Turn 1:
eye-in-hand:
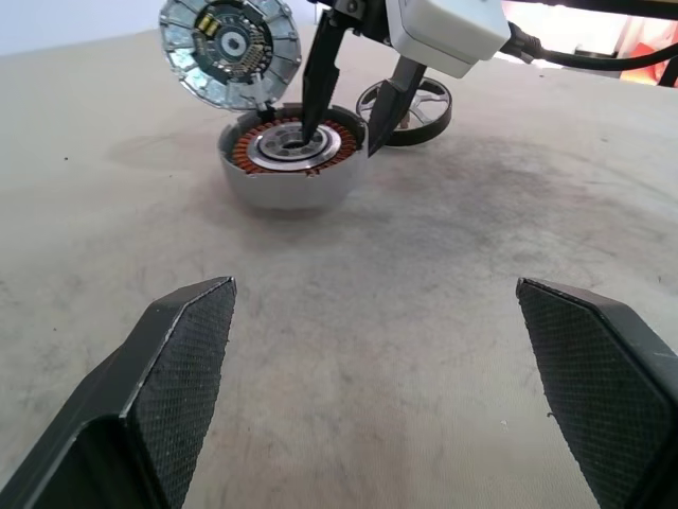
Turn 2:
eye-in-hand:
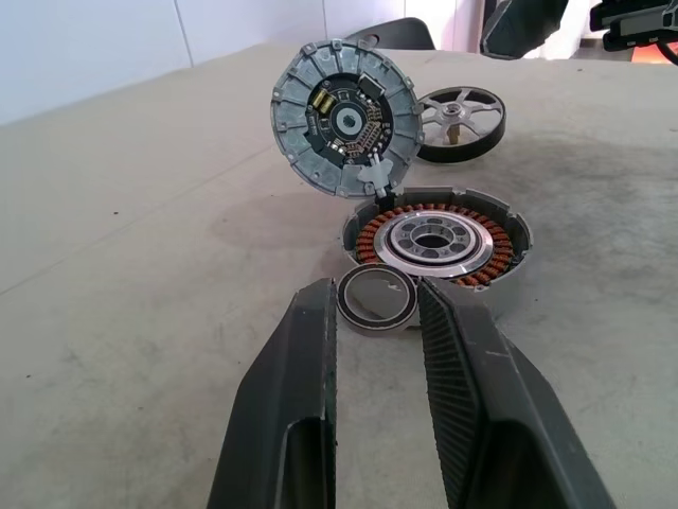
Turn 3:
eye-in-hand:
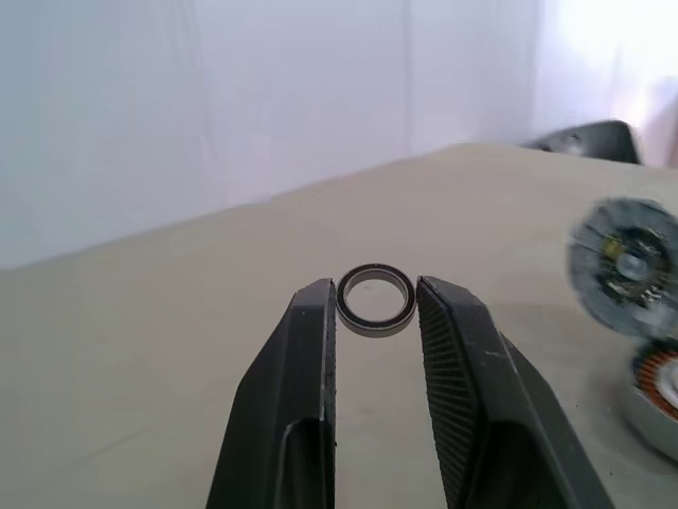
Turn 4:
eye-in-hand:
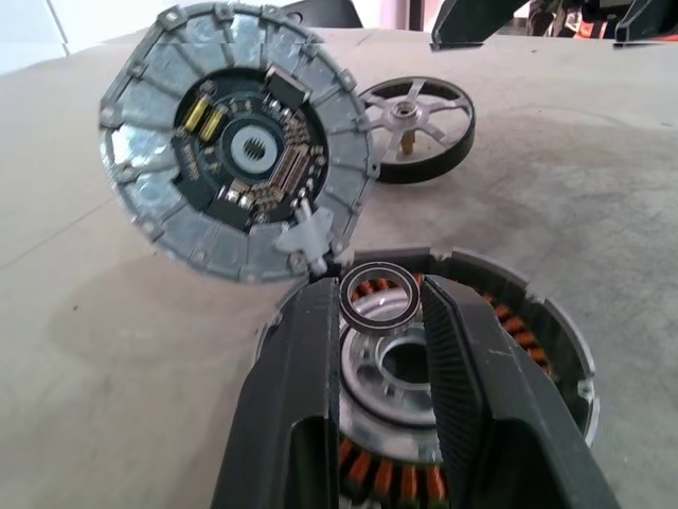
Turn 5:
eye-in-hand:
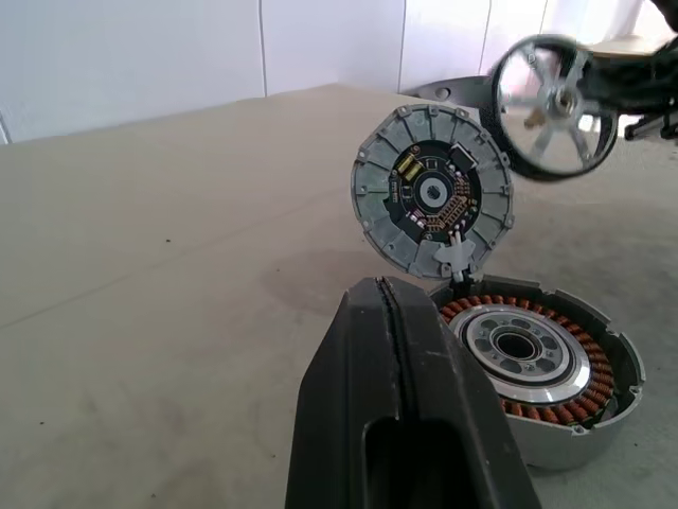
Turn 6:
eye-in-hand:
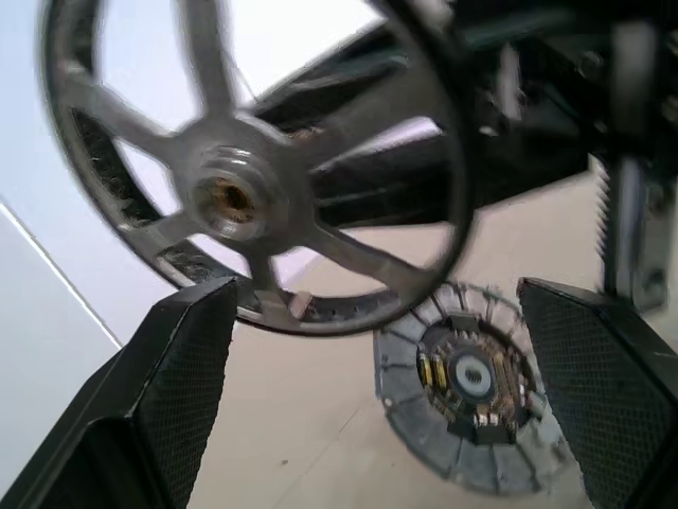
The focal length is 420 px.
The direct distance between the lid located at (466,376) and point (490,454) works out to 0.03 m.
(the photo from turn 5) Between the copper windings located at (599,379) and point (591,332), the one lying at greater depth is point (591,332).
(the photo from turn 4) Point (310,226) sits 0.14 m from the camera.
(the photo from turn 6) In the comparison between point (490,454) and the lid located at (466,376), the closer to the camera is point (490,454).
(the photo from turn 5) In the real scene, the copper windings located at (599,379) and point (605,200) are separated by 0.26 m, point to point.
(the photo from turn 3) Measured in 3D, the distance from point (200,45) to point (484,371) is 0.59 m.
